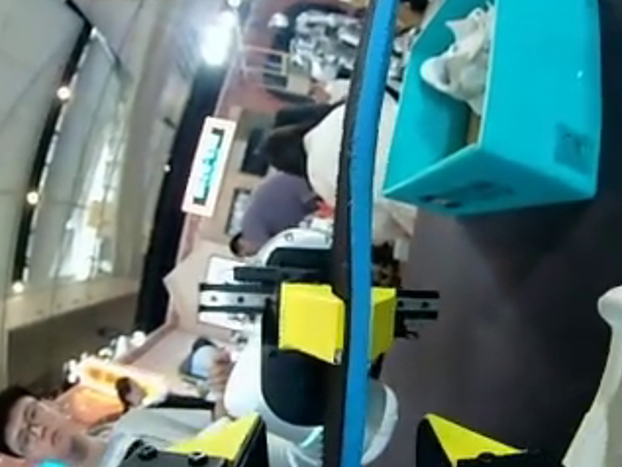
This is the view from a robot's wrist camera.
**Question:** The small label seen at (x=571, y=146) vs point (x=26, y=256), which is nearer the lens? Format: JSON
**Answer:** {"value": "small label seen at (x=571, y=146)"}

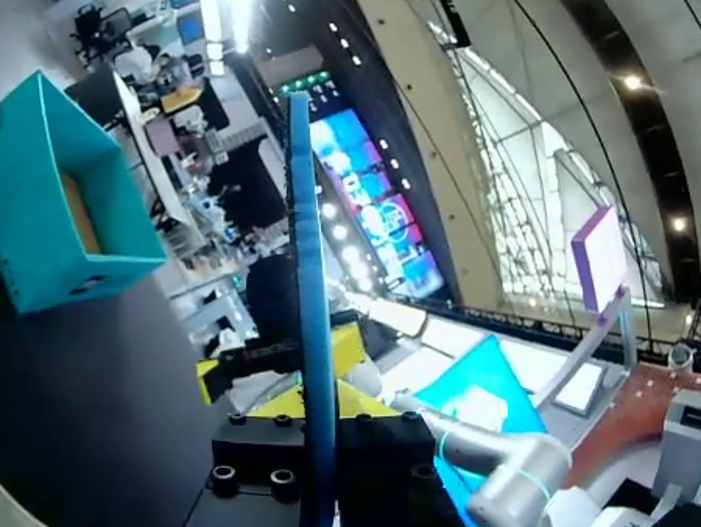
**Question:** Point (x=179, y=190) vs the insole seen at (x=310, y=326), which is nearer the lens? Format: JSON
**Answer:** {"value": "insole seen at (x=310, y=326)"}

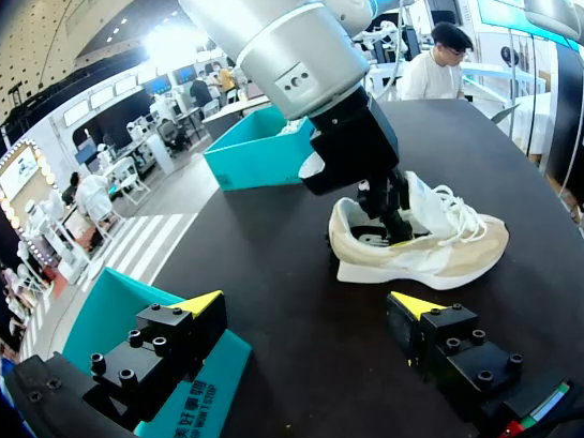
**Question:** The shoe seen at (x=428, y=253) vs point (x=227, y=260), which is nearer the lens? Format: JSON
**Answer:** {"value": "shoe seen at (x=428, y=253)"}

